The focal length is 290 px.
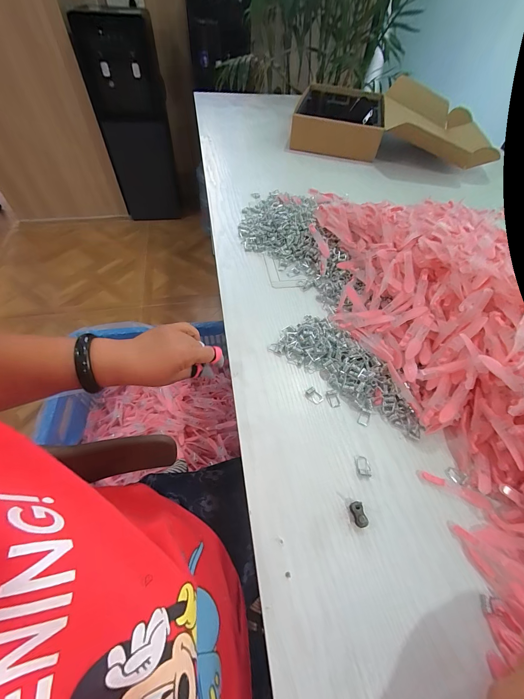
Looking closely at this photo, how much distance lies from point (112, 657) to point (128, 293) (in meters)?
1.602

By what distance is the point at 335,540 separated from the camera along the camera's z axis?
29.3cm

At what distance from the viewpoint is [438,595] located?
0.273m

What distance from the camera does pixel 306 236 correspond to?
56.6cm

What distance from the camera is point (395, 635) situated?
254 mm

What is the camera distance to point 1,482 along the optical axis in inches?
7.26

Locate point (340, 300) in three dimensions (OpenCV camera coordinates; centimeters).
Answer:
(13.3, -8.2, 48.5)

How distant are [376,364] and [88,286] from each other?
1.690 m

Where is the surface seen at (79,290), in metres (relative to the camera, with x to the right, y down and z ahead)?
(-1.018, -0.328, 1.611)

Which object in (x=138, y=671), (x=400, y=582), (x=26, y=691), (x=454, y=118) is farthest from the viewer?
(x=454, y=118)

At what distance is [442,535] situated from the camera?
30.0 centimetres

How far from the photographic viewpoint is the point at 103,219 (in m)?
2.023

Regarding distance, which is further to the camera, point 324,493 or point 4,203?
point 4,203

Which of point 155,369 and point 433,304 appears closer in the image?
point 155,369

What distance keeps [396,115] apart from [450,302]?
1150mm

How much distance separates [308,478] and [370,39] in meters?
2.047

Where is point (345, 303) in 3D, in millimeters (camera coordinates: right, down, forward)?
(142, -78, 488)

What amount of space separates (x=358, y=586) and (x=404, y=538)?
0.067 meters

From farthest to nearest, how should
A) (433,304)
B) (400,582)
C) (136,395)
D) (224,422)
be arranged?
1. (136,395)
2. (224,422)
3. (433,304)
4. (400,582)

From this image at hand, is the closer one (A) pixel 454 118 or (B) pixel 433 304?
(B) pixel 433 304

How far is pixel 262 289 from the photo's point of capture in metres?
0.516

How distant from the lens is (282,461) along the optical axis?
338mm

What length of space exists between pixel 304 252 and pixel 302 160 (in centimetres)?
56.1
